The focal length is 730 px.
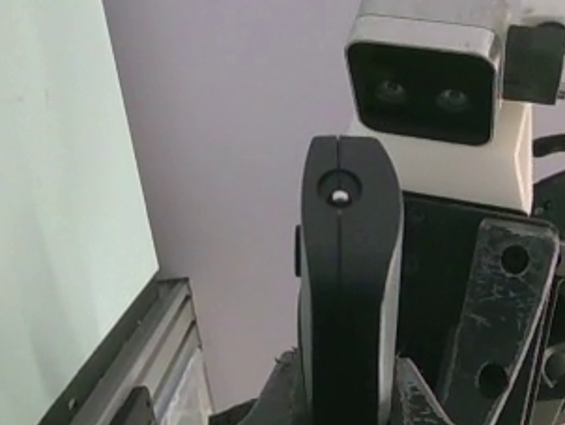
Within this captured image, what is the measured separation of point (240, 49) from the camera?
2.395 feet

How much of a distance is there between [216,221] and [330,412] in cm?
68.0

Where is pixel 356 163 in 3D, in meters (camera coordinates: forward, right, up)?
(0.105, 0.011, 0.007)

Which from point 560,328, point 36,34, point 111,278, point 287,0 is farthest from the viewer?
point 287,0

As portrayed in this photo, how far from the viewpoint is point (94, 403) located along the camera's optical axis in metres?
0.532

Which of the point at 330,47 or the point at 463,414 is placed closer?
the point at 463,414

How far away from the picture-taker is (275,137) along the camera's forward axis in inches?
29.50

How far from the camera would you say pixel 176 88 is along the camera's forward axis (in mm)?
744

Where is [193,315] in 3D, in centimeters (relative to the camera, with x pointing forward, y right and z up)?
(79.9, -9.4, -11.2)

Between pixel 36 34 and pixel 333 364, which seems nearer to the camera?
pixel 333 364

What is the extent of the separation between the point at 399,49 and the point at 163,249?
61.2 centimetres

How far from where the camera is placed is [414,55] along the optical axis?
0.204m

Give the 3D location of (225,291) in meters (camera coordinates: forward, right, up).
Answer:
(0.796, -0.060, -0.085)

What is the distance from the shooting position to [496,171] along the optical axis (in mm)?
228

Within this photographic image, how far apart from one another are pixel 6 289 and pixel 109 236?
172mm

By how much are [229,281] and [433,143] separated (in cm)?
57.9

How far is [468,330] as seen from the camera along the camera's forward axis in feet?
0.651

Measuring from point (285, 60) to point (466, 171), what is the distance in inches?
20.44

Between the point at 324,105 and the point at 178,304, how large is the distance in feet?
0.811

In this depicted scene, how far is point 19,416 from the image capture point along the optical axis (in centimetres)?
41.7

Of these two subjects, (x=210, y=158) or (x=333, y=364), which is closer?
(x=333, y=364)

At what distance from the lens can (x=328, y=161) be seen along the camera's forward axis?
106 millimetres

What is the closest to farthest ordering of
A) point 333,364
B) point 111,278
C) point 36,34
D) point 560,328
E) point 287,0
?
point 333,364 → point 560,328 → point 36,34 → point 111,278 → point 287,0
